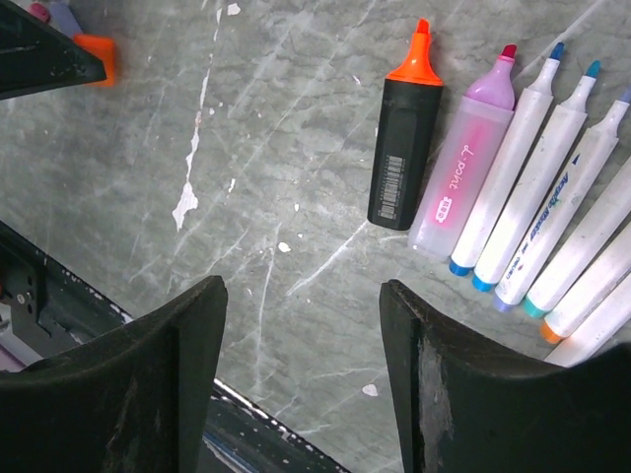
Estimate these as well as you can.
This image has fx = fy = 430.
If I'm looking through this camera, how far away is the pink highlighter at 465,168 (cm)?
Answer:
About 19.5 centimetres from the camera.
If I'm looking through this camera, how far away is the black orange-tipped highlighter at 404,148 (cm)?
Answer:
About 20.6 centimetres from the camera.
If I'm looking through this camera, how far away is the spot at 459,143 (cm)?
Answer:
About 19.4 centimetres from the camera.
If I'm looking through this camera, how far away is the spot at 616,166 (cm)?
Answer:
About 18.1 centimetres from the camera.
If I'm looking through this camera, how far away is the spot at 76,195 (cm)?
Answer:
About 35.5 centimetres from the camera.
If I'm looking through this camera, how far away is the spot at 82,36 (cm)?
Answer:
About 28.1 centimetres from the camera.
